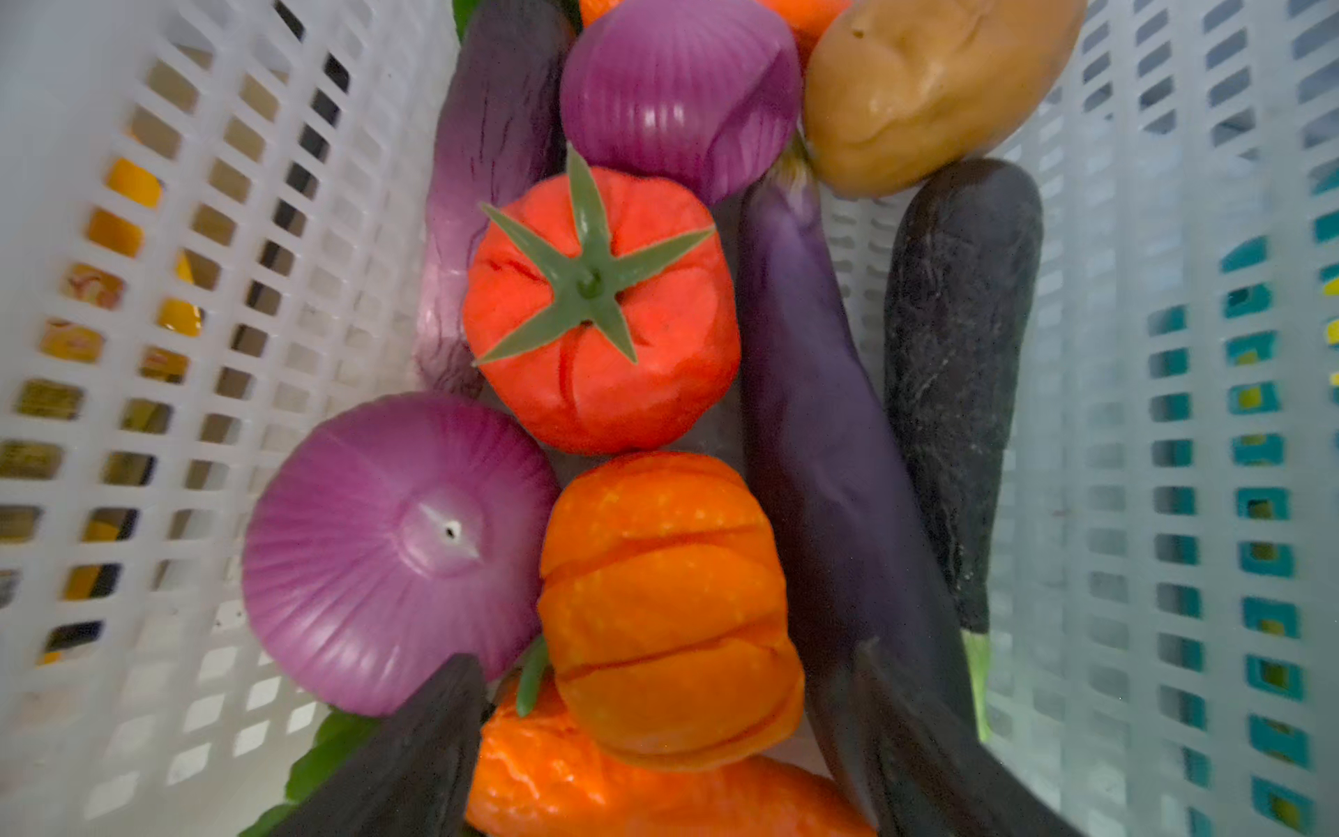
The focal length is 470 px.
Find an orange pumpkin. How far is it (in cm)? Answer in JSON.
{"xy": [662, 602], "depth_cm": 9.4}
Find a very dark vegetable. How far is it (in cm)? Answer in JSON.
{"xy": [969, 236], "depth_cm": 14.0}
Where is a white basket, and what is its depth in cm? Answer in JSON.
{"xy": [1160, 623], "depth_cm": 10.8}
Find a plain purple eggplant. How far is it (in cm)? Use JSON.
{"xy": [830, 483], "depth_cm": 12.0}
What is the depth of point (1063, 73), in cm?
15.6
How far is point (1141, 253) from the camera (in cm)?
12.6
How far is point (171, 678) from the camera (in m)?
0.10
